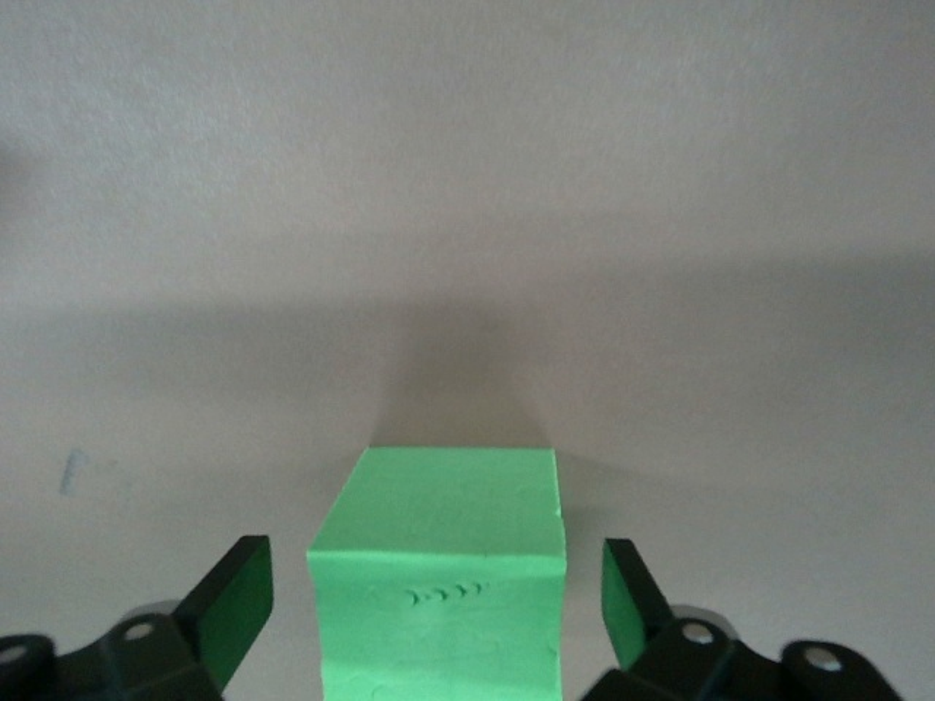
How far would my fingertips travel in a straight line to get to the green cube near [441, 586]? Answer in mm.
about 39 mm
